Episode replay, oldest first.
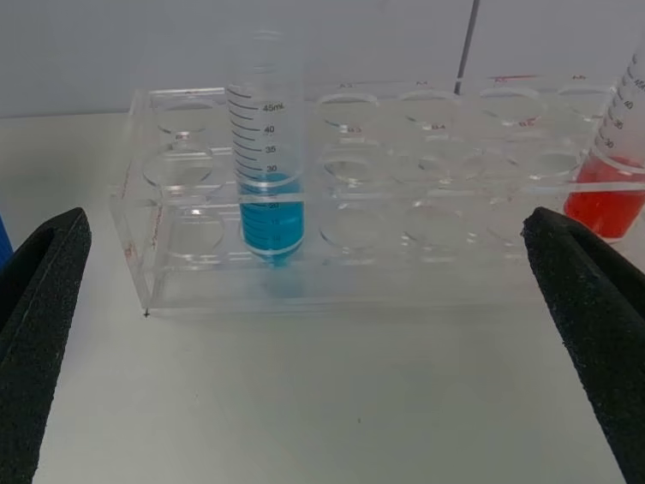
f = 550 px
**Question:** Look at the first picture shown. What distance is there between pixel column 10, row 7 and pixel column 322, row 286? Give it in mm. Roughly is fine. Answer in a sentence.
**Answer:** It's about 266 mm.

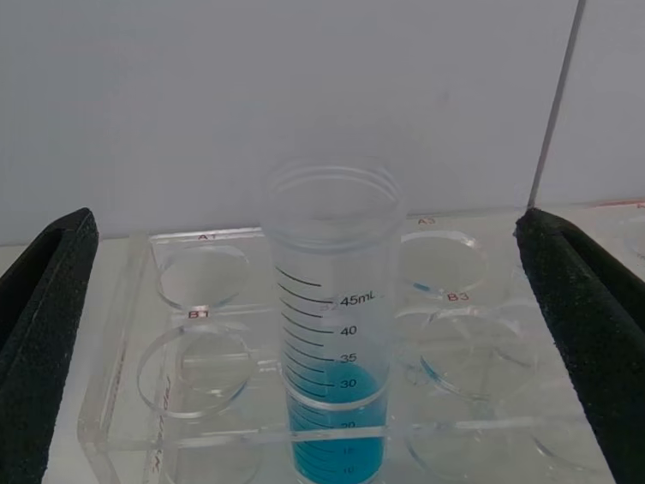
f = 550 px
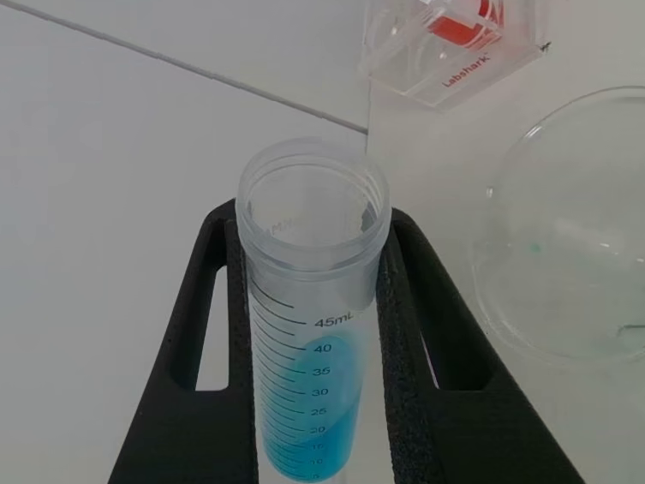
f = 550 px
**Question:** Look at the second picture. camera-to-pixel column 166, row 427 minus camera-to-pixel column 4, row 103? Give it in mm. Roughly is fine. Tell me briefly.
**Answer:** Roughly -43 mm.

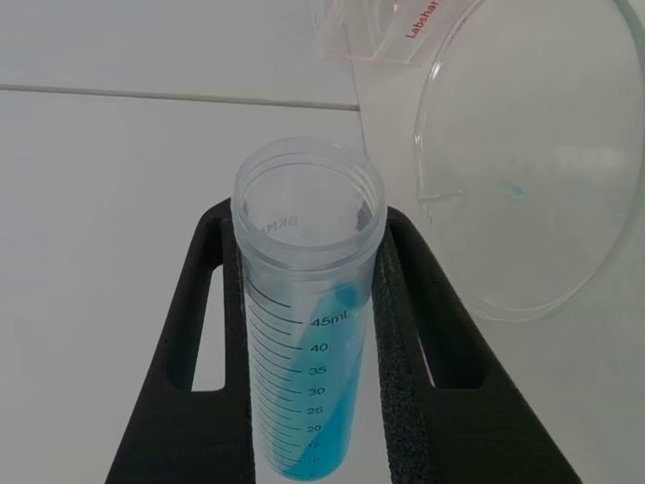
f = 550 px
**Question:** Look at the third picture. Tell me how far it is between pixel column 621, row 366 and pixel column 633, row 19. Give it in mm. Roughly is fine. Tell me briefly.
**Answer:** Just about 179 mm.

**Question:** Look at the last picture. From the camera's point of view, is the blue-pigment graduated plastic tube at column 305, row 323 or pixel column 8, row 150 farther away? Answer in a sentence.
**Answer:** My answer is pixel column 8, row 150.

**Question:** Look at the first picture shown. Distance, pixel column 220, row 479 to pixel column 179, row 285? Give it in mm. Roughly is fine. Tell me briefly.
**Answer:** Just about 103 mm.

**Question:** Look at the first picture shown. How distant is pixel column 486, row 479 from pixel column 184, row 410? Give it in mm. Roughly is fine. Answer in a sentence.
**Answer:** I'd say 126 mm.

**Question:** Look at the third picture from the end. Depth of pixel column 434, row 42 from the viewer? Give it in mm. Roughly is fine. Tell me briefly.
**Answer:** Roughly 262 mm from the viewpoint.

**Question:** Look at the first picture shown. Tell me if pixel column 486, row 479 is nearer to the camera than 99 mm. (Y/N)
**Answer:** N

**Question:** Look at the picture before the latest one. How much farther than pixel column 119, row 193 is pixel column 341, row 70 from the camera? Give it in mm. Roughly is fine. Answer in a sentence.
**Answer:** The gap is 120 mm.

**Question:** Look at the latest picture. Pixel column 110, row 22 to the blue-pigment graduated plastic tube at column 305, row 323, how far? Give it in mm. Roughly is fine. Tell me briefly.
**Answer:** Roughly 393 mm in a straight line.

